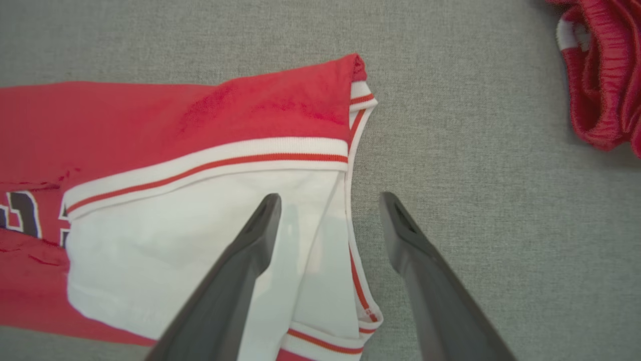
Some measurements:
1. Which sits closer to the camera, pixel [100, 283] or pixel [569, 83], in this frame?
pixel [100, 283]
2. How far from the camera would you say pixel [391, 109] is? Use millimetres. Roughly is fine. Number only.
161
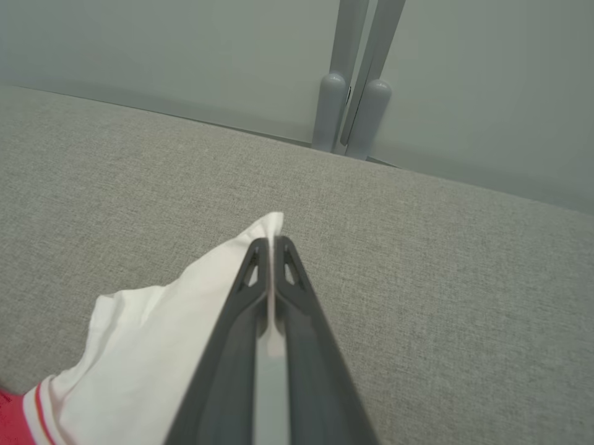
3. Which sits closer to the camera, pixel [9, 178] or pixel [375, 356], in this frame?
pixel [375, 356]
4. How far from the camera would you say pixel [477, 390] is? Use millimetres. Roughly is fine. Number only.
173
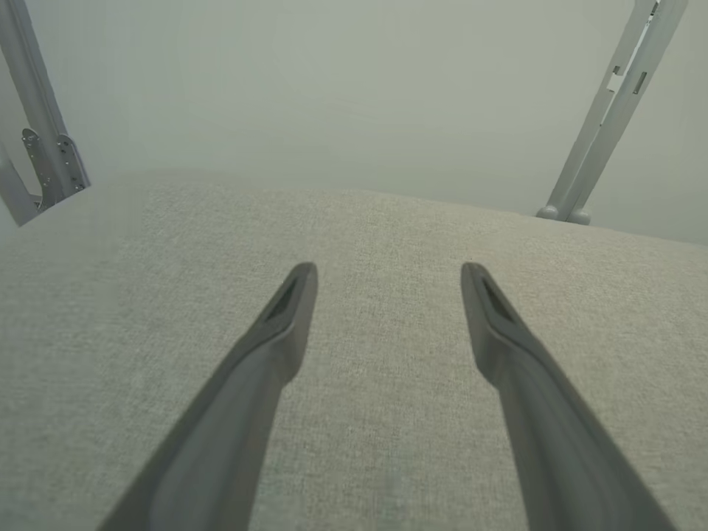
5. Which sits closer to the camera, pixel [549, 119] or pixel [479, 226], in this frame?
pixel [479, 226]
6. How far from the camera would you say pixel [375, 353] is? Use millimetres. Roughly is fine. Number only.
216
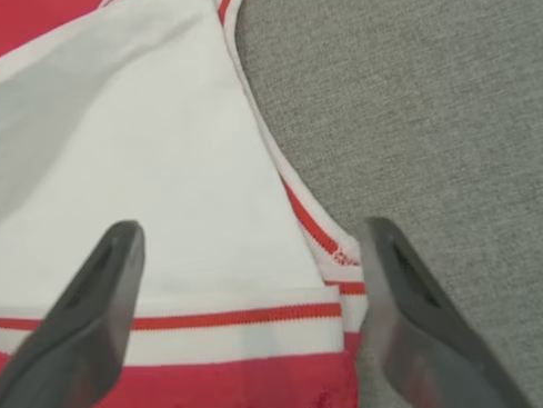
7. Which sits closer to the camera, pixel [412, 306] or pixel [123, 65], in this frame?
pixel [412, 306]
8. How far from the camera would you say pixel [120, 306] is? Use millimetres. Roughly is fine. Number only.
87
